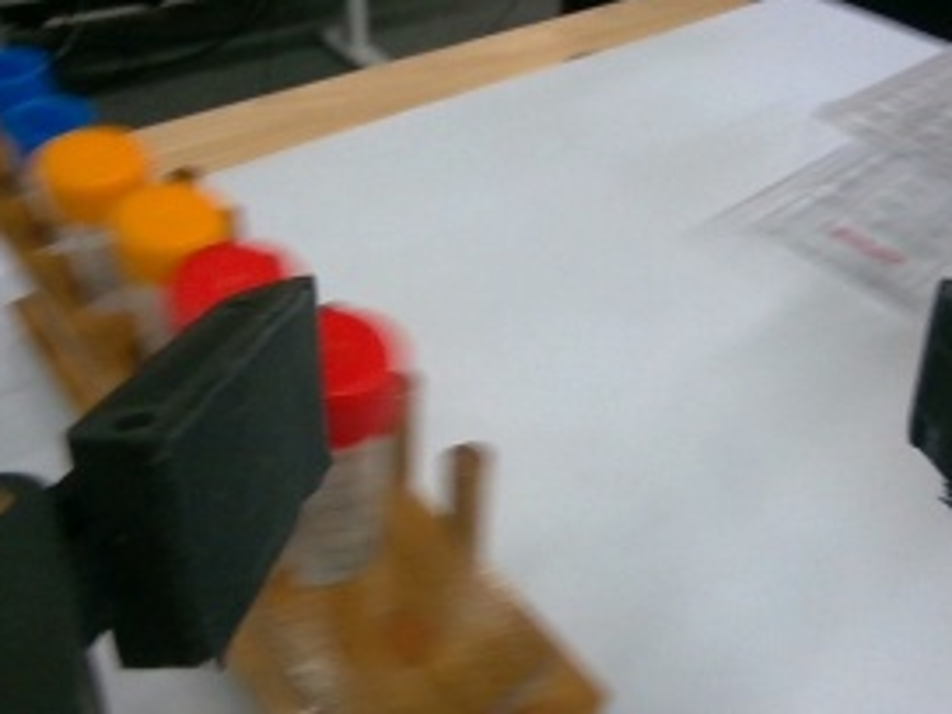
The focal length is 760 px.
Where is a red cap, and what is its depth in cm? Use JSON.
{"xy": [362, 390], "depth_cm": 10.4}
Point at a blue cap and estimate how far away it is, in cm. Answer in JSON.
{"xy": [5, 75], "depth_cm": 19.2}
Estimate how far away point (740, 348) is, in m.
0.32
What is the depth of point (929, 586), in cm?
24.2
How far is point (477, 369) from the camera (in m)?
0.30
